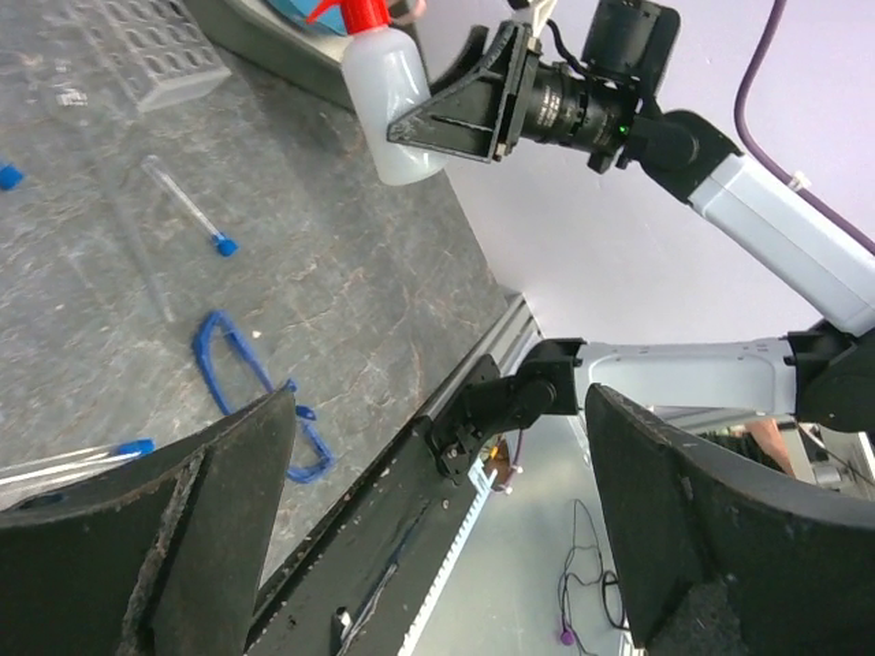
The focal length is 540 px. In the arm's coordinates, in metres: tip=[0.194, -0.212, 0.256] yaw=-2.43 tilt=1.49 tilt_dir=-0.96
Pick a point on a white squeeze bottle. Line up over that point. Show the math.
White squeeze bottle: pixel (380, 67)
Going straight down, the gripper lands at: (61, 519)
Gap right in the image ≈ 0.046 m
Gap up in the image ≈ 0.306 m
Image right, in the arm's axes = (cos(yaw), sin(yaw)) = (cos(-2.43), sin(-2.43)) = (-0.757, -0.653)
Image up, in the arm's axes = (-sin(yaw), cos(yaw)) = (0.653, -0.757)
Move = gap right * image right + gap up * image up = 0.046 * (-0.757, -0.653) + 0.306 * (0.653, -0.757) = (0.165, -0.262) m
New position = tip + move = (0.194, -0.212) + (0.165, -0.262) = (0.359, -0.474) m
Length of the move = sqrt(0.165^2 + (-0.262)^2) = 0.310 m
Lined up already (within 0.02 m)? 0.310 >= 0.02, so no
